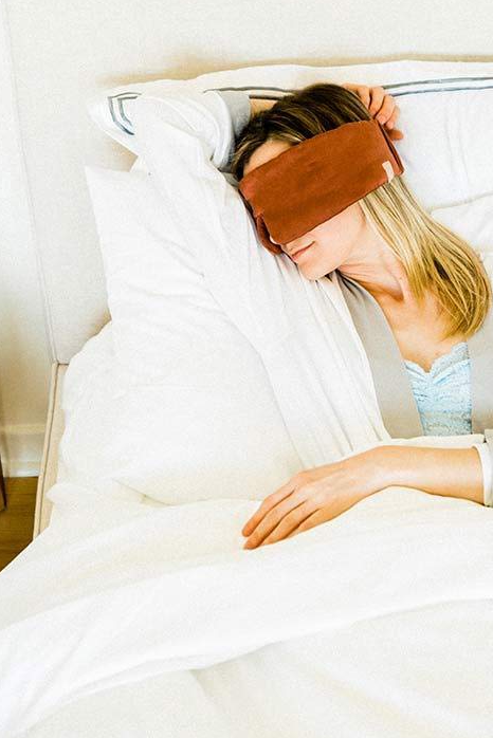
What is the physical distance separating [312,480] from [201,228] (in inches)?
15.1

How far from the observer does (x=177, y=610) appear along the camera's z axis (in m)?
1.08

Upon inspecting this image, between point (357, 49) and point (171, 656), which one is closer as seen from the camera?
point (171, 656)

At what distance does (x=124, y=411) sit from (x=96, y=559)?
0.25 meters

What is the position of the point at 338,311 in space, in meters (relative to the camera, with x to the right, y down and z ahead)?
(0.12, -0.08, 1.44)

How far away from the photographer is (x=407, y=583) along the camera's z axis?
3.53 feet

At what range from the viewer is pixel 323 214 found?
4.49ft

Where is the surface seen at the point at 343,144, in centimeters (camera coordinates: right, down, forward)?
(12, -29, 137)

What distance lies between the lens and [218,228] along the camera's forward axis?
55.1 inches

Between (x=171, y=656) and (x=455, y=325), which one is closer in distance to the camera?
(x=171, y=656)

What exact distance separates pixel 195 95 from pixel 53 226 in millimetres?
396

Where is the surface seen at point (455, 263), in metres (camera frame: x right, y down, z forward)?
(0.29, -0.14, 1.46)

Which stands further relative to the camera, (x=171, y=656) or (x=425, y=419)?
(x=425, y=419)

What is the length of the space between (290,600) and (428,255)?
580 mm

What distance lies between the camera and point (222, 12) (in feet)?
5.10

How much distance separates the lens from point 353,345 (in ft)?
4.66

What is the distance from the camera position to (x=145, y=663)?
1078mm

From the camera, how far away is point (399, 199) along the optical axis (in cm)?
146

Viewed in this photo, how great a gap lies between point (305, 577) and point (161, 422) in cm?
35

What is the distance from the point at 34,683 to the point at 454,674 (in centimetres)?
41

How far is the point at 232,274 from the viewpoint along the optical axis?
1395mm
